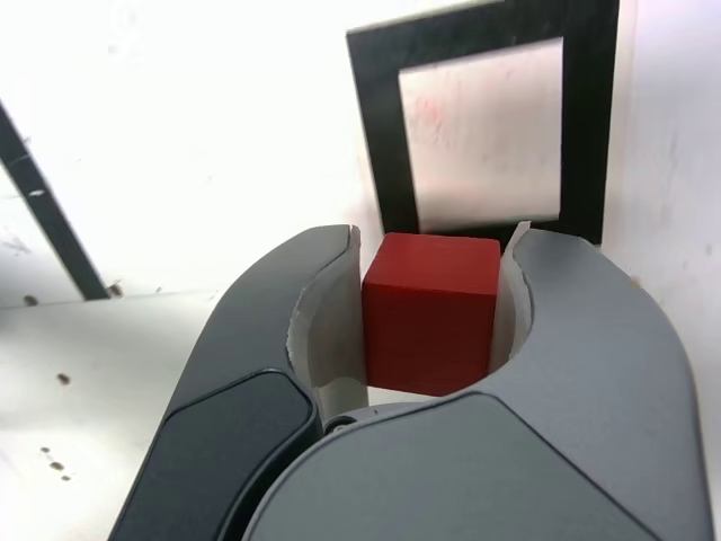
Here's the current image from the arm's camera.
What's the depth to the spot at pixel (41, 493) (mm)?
397
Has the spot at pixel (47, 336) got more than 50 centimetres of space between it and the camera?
No
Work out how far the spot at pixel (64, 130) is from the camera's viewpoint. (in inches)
8
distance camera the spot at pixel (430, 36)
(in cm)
17
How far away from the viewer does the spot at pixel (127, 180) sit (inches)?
9
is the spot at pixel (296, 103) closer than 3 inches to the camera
No
